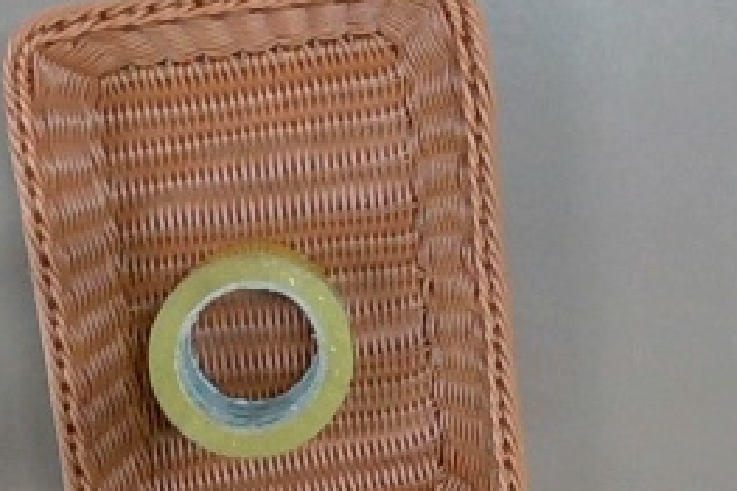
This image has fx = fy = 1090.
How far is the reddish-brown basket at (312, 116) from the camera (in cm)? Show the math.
Actual size: about 24.4 cm
Edges: (42, 328), (504, 272)
Apparent size = sqrt((504 - 42)^2 + (328 - 272)^2) = 465 px
Depth = focal length * actual size / apparent size = 1090 * 24.4 / 465 = 57.2 cm
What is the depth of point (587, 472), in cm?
64.4
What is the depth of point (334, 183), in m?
0.609
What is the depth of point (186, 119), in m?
0.602
